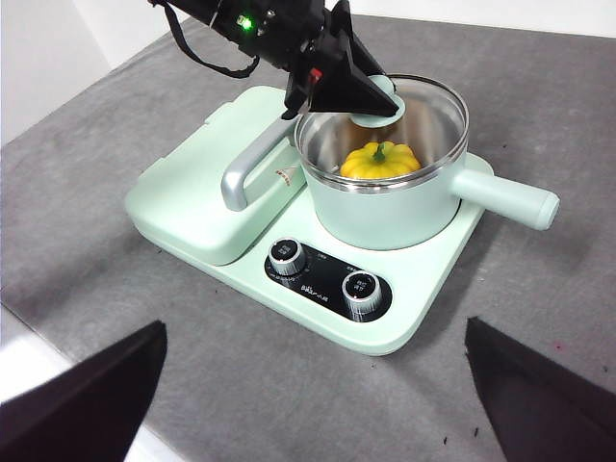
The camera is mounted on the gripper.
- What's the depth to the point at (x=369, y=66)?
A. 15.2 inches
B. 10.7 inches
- A.
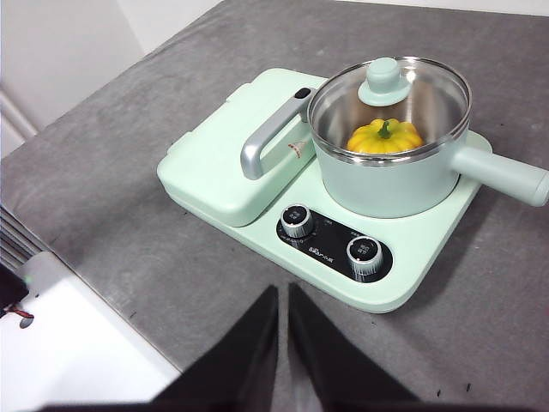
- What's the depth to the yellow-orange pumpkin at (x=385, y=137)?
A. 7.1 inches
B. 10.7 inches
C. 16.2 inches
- C.
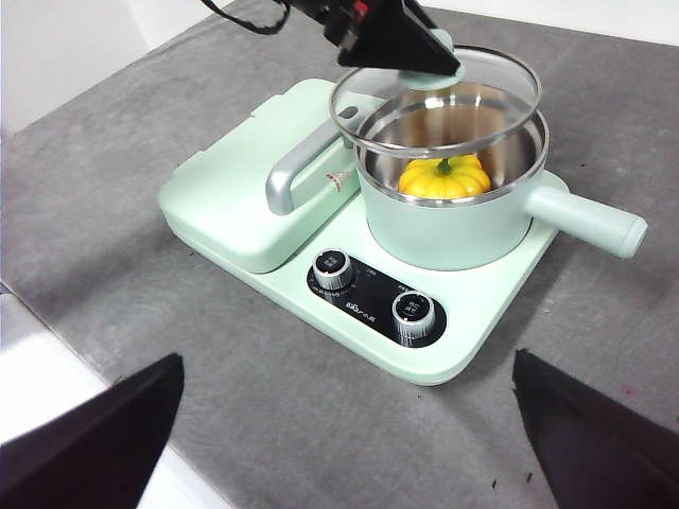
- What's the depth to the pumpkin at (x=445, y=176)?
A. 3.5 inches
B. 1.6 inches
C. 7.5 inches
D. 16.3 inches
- D.
